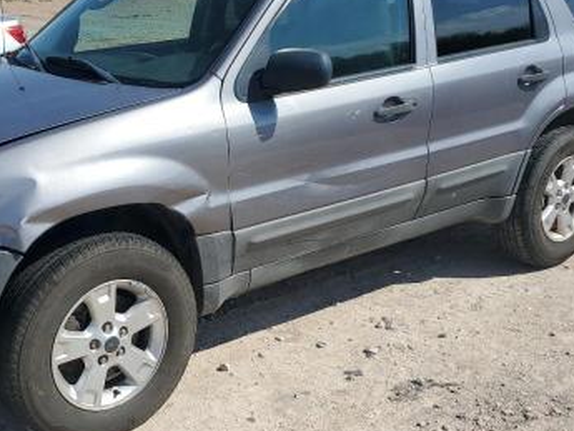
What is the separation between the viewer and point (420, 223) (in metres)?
4.56

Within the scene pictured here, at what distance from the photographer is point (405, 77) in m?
4.23

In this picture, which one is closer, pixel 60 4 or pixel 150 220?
pixel 150 220

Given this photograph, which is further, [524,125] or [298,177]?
[524,125]

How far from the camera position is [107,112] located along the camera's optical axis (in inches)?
132

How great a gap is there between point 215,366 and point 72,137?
1372 millimetres

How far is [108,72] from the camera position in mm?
3839

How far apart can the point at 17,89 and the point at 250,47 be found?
97 centimetres

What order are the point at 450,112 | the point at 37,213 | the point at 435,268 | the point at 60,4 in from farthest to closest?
1. the point at 60,4
2. the point at 435,268
3. the point at 450,112
4. the point at 37,213

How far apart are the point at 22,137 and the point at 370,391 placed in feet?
5.89

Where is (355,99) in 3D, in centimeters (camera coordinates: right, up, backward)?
(29, 50, -402)

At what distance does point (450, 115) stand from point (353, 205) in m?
0.71

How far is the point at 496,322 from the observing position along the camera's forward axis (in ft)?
15.3

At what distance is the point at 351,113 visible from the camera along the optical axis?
3.99 meters

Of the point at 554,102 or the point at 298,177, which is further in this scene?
the point at 554,102

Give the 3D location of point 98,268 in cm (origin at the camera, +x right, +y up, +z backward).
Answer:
(-66, -19, -320)

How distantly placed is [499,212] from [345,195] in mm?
1229

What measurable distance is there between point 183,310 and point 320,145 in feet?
3.02

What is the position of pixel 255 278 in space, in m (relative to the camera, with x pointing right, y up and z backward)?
(-0.13, -0.26, -3.89)

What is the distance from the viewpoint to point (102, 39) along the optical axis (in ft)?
14.2

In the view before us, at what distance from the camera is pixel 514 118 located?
4796 millimetres

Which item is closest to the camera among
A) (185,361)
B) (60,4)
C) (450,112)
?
(185,361)

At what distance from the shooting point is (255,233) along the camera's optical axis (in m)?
3.77
